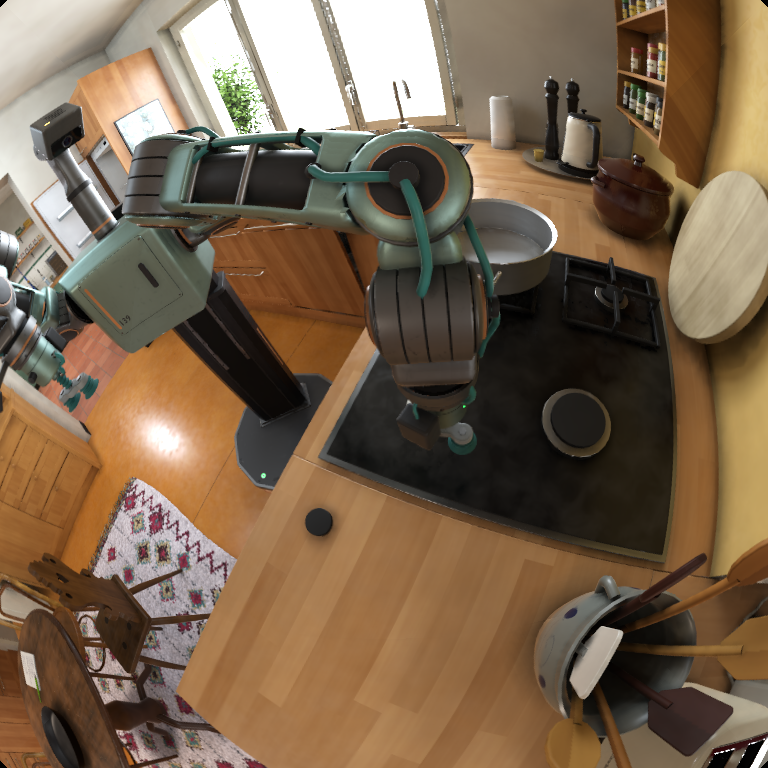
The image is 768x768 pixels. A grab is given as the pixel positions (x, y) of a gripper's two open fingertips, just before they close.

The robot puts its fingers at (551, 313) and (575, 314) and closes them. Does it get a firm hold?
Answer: Yes

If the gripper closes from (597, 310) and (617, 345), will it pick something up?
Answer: No

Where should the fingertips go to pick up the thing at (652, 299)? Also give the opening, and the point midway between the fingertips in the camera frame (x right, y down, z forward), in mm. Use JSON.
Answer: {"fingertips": [[597, 309], [636, 311]], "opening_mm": 90, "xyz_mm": [432, -135, 481]}

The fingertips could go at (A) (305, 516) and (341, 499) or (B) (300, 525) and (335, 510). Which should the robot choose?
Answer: B

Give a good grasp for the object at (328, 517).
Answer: [[293, 522], [346, 524]]

